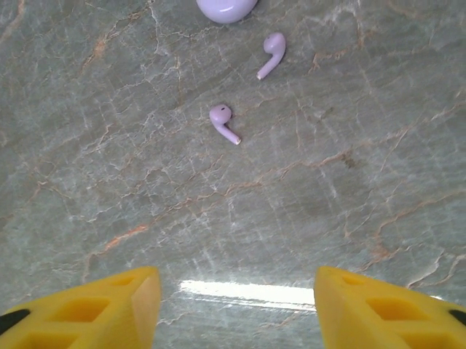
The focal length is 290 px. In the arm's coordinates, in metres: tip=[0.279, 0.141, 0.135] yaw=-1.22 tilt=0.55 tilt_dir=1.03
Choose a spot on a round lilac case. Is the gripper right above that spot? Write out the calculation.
Round lilac case: pixel (222, 11)
Spot straight below the gripper: (297, 215)
Offset right in the image ~ -0.048 m
Offset up in the image ~ 0.145 m
Image right, in the arm's axes = (cos(yaw), sin(yaw)) = (cos(-1.22), sin(-1.22)) = (0.344, -0.939)
Image up, in the arm's axes = (-sin(yaw), cos(yaw)) = (0.939, 0.344)
Move = offset right * image right + offset up * image up = -0.048 * (0.344, -0.939) + 0.145 * (0.939, 0.344) = (0.120, 0.095) m
Target = tip + move = (0.279, 0.141) + (0.120, 0.095) = (0.399, 0.236) m
Distance to move = sqrt(0.120**2 + 0.095**2) = 0.153 m
Lined up (within 0.02 m)? 0.153 >= 0.02, so no
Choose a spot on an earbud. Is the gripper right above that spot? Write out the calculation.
Earbud: pixel (275, 43)
Spot straight below the gripper: (297, 215)
Offset right in the image ~ -0.013 m
Offset up in the image ~ 0.120 m
Image right, in the arm's axes = (cos(yaw), sin(yaw)) = (cos(-1.22), sin(-1.22)) = (0.344, -0.939)
Image up, in the arm's axes = (-sin(yaw), cos(yaw)) = (0.939, 0.344)
Move = offset right * image right + offset up * image up = -0.013 * (0.344, -0.939) + 0.120 * (0.939, 0.344) = (0.108, 0.053) m
Target = tip + move = (0.279, 0.141) + (0.108, 0.053) = (0.387, 0.194) m
Distance to move = sqrt(0.108**2 + 0.053**2) = 0.120 m
Lined up (within 0.02 m)? 0.120 >= 0.02, so no
